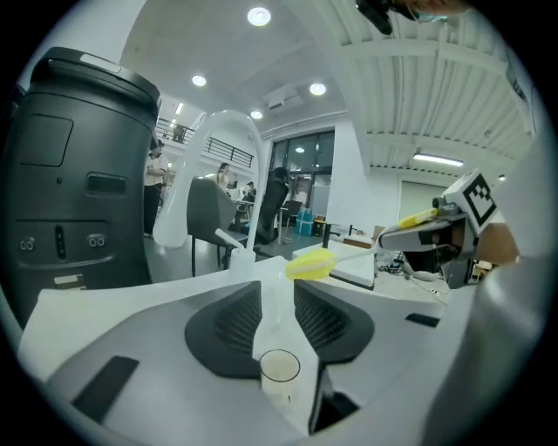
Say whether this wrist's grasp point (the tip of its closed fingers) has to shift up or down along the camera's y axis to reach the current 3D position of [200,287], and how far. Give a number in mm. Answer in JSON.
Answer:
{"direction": "down", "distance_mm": 106}

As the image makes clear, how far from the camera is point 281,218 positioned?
2.672 meters

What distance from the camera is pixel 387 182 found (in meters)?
3.444

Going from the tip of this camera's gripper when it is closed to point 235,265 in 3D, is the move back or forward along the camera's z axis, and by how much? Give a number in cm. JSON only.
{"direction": "forward", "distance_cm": 15.6}

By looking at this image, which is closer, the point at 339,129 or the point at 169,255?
the point at 169,255

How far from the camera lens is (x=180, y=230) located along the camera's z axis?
109 millimetres

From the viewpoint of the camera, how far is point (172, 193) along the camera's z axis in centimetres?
10.4

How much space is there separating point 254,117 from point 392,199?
6.385 meters

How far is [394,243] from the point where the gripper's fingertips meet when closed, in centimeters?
16.6

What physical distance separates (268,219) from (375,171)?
4.368 metres

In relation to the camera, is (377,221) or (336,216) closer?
(377,221)

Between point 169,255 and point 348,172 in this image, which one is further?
point 348,172

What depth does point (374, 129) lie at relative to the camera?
1944 millimetres

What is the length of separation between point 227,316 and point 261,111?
656.8 centimetres

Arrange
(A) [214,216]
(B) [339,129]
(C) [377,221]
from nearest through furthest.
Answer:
(A) [214,216] < (C) [377,221] < (B) [339,129]

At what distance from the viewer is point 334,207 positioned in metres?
4.446

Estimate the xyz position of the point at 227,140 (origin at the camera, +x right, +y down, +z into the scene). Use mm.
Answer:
(-2280, -3659, 5419)

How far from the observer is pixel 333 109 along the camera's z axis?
3.884 metres

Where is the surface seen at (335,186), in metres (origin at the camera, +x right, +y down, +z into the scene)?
(2.108, -1.148, 4.434)

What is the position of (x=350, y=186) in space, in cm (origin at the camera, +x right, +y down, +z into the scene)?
(255.7, -109.8, 411.3)

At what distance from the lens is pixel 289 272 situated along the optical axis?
23.4cm

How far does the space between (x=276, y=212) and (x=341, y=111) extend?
5214 mm

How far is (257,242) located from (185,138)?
5611mm

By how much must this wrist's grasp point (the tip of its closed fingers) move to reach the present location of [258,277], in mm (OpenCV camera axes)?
(-63, 125, 264)

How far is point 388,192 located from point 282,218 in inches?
141.72

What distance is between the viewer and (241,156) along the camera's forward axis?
616.5 centimetres

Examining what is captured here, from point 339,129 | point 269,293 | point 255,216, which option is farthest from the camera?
point 339,129
